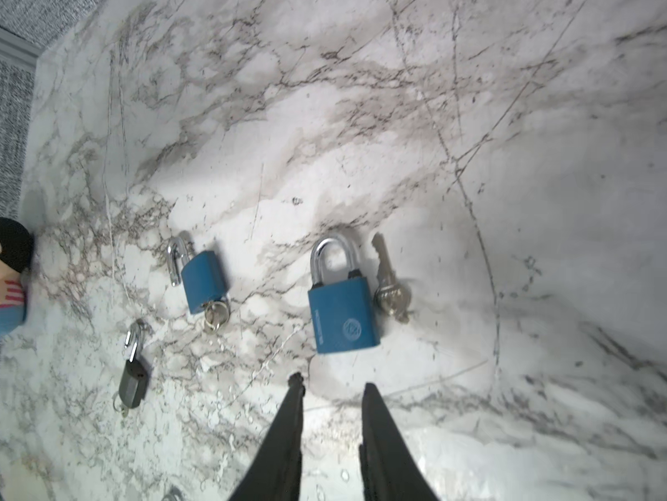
Which side of the small black padlock at x=134, y=374, left or right from the camera's view, can a gripper come in from sideways with no risk of bumping the silver shackle at x=337, y=239?
left
Which direction, right or left, would you tug the small black padlock at x=134, y=374 to get it farther from the middle of the image?
left
Moving straight from the camera at a steady speed, which of the small black padlock at x=134, y=374 or the silver shackle at x=337, y=239 would be reached sooner?
the silver shackle
Sliding a ruler held flat across the picture from its bottom edge upward, which of the small black padlock at x=134, y=374 or the key at x=393, y=296 does the ruler reach first?
the small black padlock
Would a student be correct in claiming the camera is closer to the small black padlock at x=134, y=374 than to the key at x=393, y=296?
no
